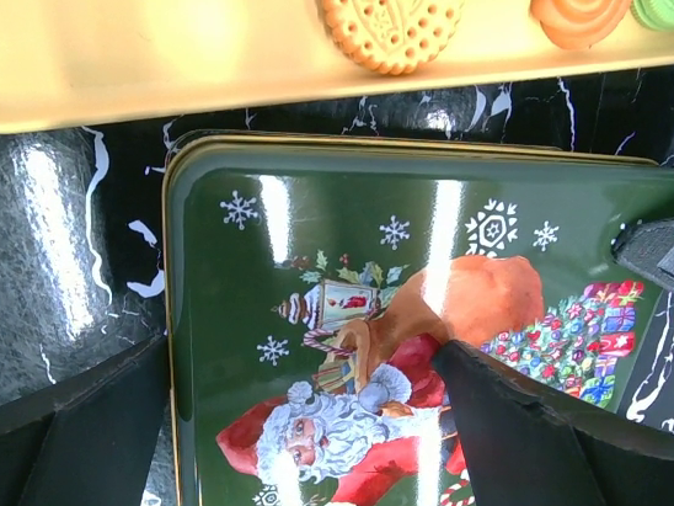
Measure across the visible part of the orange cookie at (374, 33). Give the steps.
Actual size: about 4.1 cm
Edge pixels: (331, 33), (453, 33)
Apparent size = 453 - 331 = 122 px
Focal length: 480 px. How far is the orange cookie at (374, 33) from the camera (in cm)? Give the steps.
Depth = focal length * actual size / apparent size = 480 * 4.1 / 122 = 16.1 cm
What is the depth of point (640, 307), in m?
0.17
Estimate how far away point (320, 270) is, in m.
0.13
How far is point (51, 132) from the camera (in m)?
0.15
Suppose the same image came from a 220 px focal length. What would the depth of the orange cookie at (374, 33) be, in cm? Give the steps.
Depth = focal length * actual size / apparent size = 220 * 4.1 / 122 = 7.4 cm
